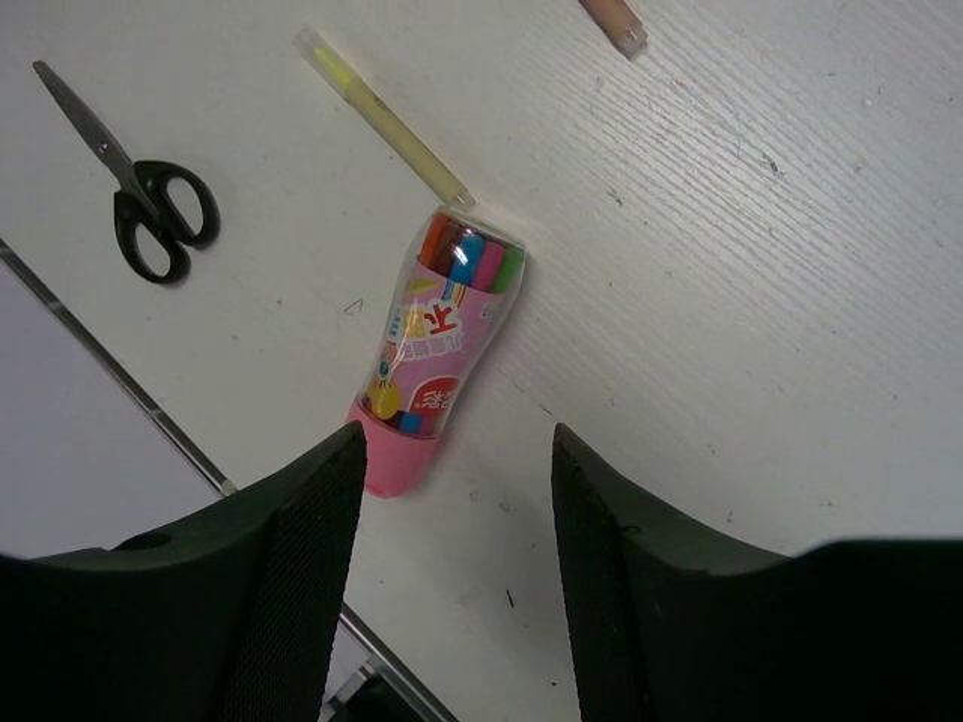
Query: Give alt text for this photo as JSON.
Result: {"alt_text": "View past two black gripper jaws of scissors, a yellow marker and a pink pack of coloured pens on a white surface"}
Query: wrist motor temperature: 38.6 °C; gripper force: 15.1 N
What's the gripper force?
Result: 15.1 N
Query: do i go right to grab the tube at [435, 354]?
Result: no
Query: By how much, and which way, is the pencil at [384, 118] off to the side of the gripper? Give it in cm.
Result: left by 4.0 cm
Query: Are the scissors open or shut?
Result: Shut
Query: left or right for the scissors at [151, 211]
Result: left
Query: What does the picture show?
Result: A robot gripper's dark jaws are over a scuffed white surface holding scissors, a yellow marker, a pink case of coloured markers and part of another pen-like item.
